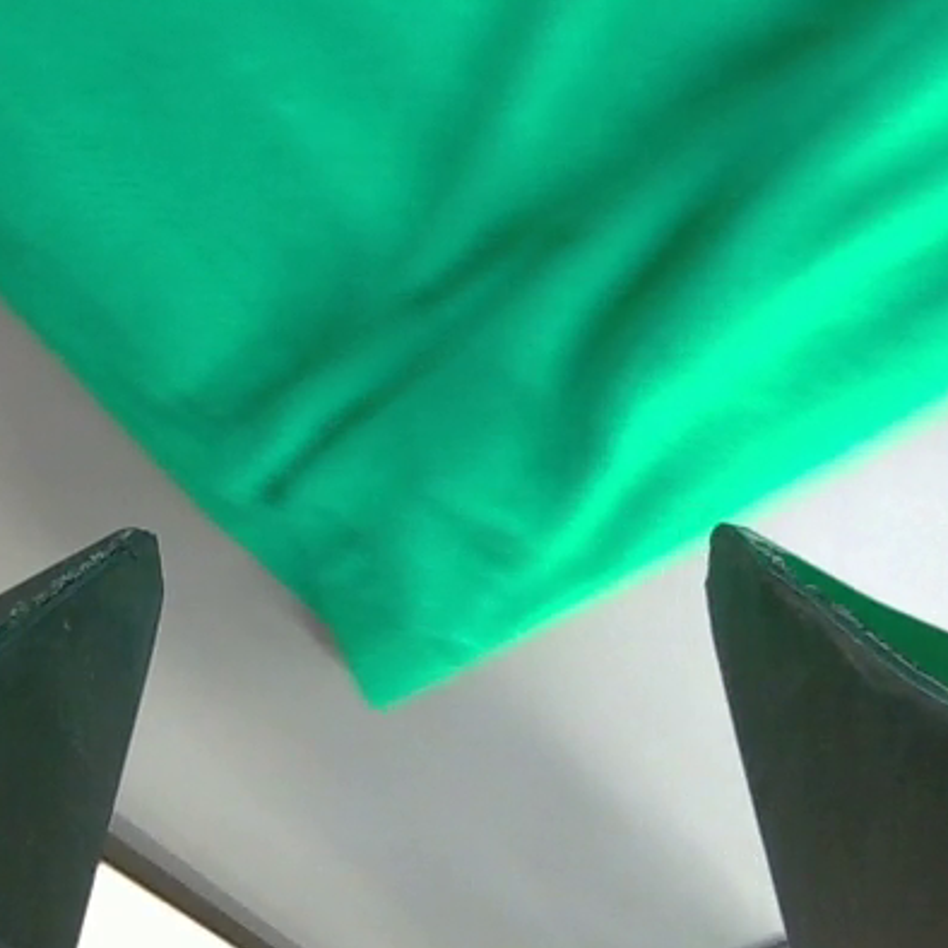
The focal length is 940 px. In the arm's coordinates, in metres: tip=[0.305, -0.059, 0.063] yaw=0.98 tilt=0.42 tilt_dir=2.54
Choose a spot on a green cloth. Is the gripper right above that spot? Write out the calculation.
Green cloth: pixel (494, 212)
Where the gripper would land: (430, 432)
Offset right in the image ≈ 0.012 m
Offset up in the image ≈ 0.044 m
Image right, in the arm's axes = (cos(yaw), sin(yaw)) = (cos(0.98), sin(0.98)) = (0.557, 0.830)
Image up, in the arm's axes = (-sin(yaw), cos(yaw)) = (-0.830, 0.557)
Move = offset right * image right + offset up * image up = 0.012 * (0.557, 0.830) + 0.044 * (-0.830, 0.557) = (-0.030, 0.034) m
New position = tip + move = (0.305, -0.059) + (-0.030, 0.034) = (0.275, -0.025) m
Distance to move = sqrt((-0.030)^2 + 0.034^2) = 0.045 m
Lined up (within 0.02 m)? 0.045 >= 0.02, so no
